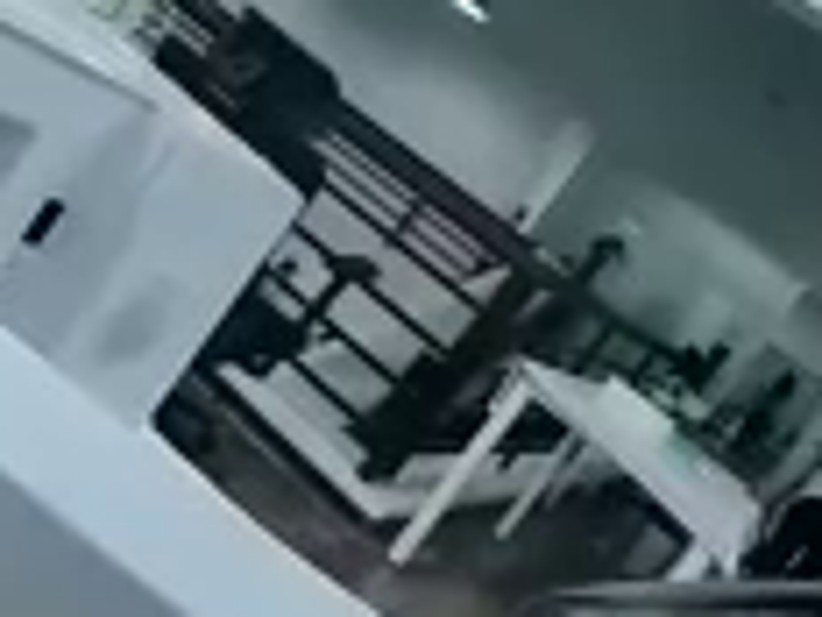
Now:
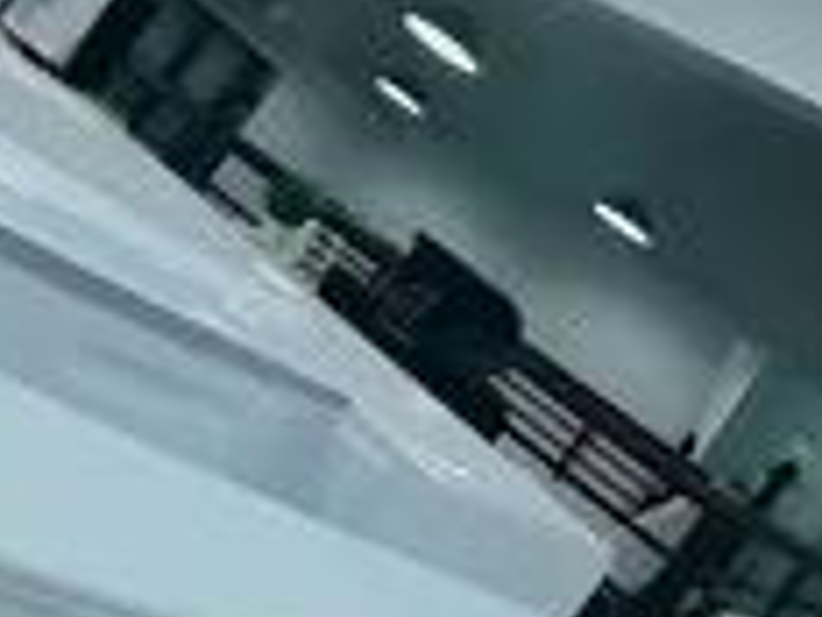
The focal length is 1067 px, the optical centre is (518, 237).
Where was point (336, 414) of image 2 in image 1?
[153, 114]
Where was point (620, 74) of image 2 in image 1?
out of view
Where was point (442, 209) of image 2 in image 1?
out of view
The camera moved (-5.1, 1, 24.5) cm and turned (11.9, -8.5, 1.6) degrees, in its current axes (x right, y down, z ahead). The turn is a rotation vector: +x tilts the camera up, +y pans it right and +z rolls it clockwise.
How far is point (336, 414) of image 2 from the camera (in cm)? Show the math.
Same point in image 1: (153, 114)
Lens distortion: too large to triangulate
Depth by eye ≈ 20.7 cm
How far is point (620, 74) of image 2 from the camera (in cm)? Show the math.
Same point in image 1: out of view, so can't triangulate
Depth by eye ≈ 476.8 cm
